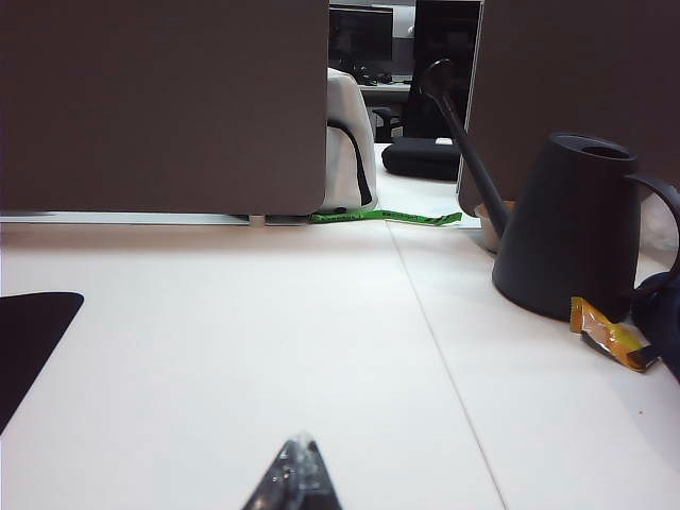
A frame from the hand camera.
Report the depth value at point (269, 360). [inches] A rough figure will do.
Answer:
16 in.
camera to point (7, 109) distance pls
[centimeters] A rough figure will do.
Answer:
63 cm.
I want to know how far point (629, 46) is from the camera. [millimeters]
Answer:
602 mm.
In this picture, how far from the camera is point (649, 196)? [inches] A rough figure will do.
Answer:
26 in.
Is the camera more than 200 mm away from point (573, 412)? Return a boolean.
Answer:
True
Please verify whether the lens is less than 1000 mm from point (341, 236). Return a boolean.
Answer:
True
